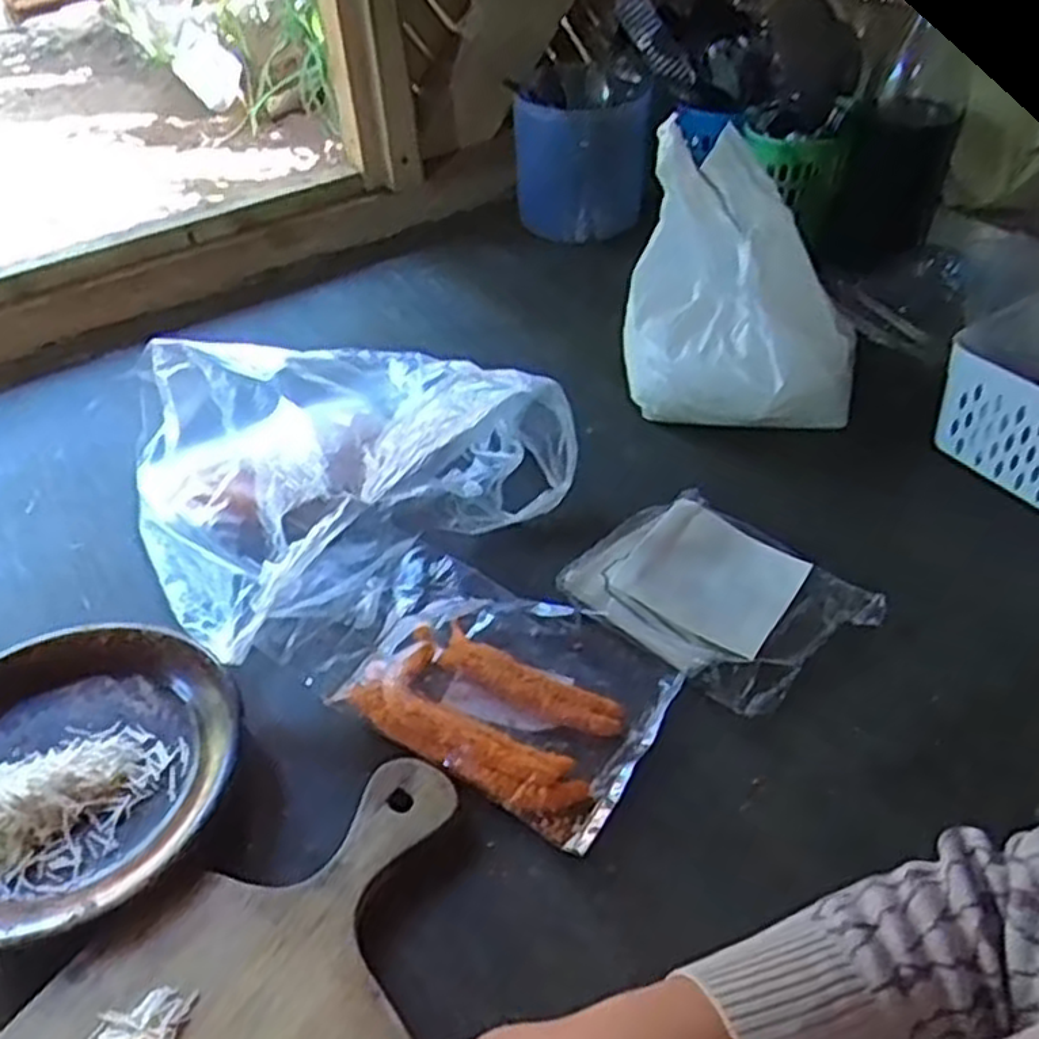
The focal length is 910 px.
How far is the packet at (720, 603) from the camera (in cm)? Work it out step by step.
Edge pixels: (556, 580), (885, 611)
Real size ≈ 21.3 cm
Size in pixels = √((885 − 556)² + (611 − 580)²) = 330 px
Depth = focal length × real size / size in pixels = 910 × 21.3 / 330 = 58.7 cm
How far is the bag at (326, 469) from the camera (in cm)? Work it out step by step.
Edge pixels: (136, 477), (574, 477)
Real size ≈ 31.2 cm
Size in pixels = 574 − 136 = 438 px
Depth = focal length × real size / size in pixels = 910 × 31.2 / 438 = 64.8 cm
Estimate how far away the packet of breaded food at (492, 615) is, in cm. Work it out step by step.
Edge pixels: (308, 568), (635, 772)
Real size ≈ 23.3 cm
Size in pixels = √((635 − 308)² + (772 − 568)²) = 385 px
Depth = focal length × real size / size in pixels = 910 × 23.3 / 385 = 55.1 cm
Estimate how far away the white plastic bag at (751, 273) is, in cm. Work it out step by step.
Edge pixels: (729, 124), (729, 427)
Real size ≈ 23.4 cm
Size in pixels = 427 − 124 = 303 px
Depth = focal length × real size / size in pixels = 910 × 23.4 / 303 = 70.3 cm
